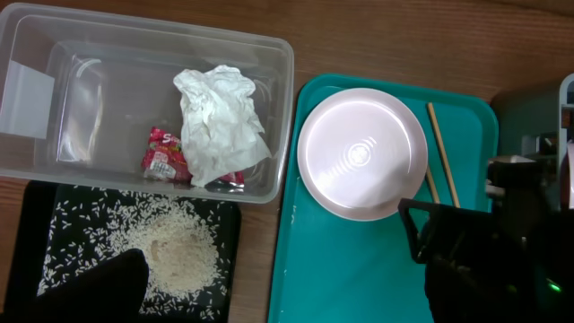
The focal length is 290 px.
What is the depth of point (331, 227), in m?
0.419
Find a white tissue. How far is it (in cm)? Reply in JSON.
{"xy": [224, 147], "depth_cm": 37.5}
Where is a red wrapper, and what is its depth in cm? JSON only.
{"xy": [164, 165], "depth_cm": 37.6}
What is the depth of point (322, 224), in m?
0.418
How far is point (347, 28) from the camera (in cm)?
44.0
